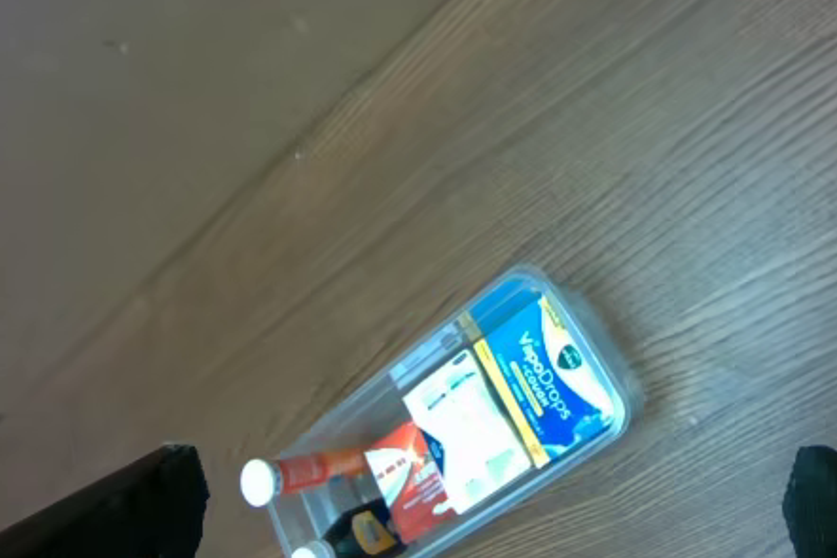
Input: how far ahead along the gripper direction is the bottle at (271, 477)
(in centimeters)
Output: The gripper's remaining advance to be level with the bottle at (271, 477) is 28.3 centimeters.
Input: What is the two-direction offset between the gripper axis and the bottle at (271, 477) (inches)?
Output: The alignment correction needed for the bottle at (271, 477) in the end effector's frame is 6.6 inches to the left and 10.9 inches down.
